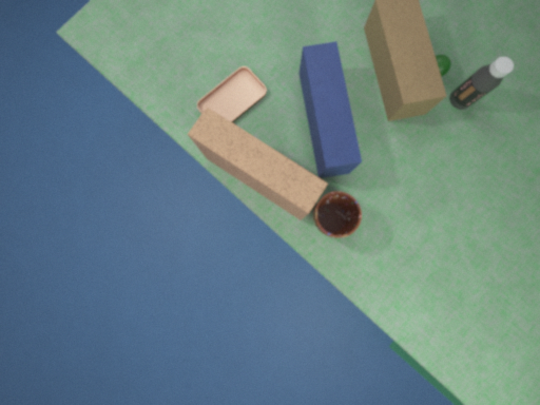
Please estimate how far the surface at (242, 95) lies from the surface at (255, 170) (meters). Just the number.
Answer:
0.240
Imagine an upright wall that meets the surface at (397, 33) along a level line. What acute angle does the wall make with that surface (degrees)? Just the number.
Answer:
90
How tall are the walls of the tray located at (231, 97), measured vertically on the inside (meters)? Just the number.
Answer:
0.011
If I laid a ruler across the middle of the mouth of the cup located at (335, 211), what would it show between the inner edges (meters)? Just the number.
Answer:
0.072
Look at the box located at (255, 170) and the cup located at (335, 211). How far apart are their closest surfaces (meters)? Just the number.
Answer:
0.006
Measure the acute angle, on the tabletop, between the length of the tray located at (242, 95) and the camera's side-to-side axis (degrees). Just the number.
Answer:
41
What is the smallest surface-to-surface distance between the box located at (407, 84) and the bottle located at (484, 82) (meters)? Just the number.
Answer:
0.056
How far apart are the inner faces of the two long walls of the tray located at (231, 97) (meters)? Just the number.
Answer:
0.074
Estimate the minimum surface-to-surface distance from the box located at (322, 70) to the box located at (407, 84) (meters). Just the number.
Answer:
0.093
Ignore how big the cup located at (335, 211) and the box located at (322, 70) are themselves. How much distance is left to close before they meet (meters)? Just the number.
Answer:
0.040
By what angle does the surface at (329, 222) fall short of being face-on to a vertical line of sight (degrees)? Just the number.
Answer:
0
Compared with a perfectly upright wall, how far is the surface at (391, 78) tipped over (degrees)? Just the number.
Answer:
2
